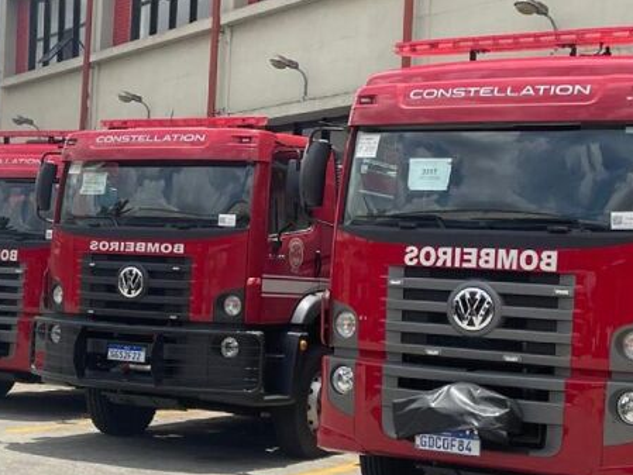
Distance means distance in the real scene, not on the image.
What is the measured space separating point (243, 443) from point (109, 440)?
127cm

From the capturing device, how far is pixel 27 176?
13.6 meters

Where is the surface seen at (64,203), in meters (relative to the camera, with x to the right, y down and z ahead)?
(-2.26, -0.30, 11.31)

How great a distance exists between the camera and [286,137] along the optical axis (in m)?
11.1

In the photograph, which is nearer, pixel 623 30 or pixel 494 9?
pixel 623 30

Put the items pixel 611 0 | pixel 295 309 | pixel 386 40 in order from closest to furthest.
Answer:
pixel 295 309
pixel 611 0
pixel 386 40

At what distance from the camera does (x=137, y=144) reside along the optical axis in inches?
432

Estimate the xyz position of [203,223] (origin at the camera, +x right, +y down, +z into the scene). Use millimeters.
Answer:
(-945, -118, 10614)

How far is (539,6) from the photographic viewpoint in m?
15.0

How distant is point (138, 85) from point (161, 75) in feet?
2.78

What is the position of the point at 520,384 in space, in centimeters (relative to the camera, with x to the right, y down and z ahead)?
(116, 83, 730)

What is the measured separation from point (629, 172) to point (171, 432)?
257 inches

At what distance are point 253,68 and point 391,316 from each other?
14.0 m

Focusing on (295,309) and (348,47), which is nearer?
(295,309)

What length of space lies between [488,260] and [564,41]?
1.84 meters

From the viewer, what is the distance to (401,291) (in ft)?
25.2

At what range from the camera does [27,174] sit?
13.6 meters

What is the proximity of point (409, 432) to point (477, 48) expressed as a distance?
276 centimetres

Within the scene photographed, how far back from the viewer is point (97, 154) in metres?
11.2

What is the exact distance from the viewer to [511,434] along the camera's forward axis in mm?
7303

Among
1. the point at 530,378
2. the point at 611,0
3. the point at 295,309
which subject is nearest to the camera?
the point at 530,378

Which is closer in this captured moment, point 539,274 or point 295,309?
point 539,274

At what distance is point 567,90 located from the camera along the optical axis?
24.8ft
